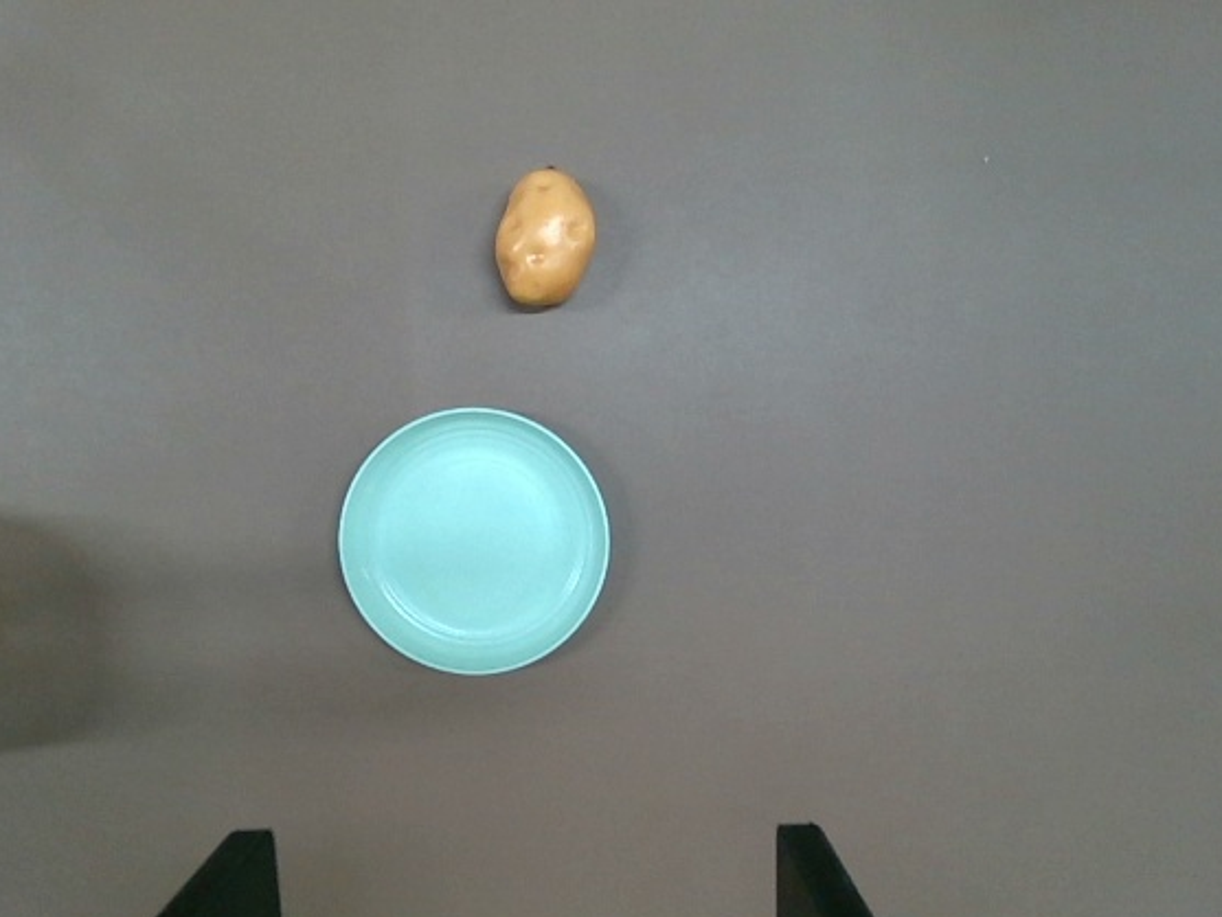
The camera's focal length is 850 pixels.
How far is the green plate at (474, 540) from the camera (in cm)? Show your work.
Actual size ≈ 19.9 cm
Edges: (338, 541), (611, 541)
Size in pixels = 611 − 338 = 273 px
Depth = focal length × actual size / size in pixels = 850 × 19.9 / 273 = 62.0 cm
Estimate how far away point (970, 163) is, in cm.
62.3
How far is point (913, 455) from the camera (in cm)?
64.9
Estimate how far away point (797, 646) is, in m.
0.665
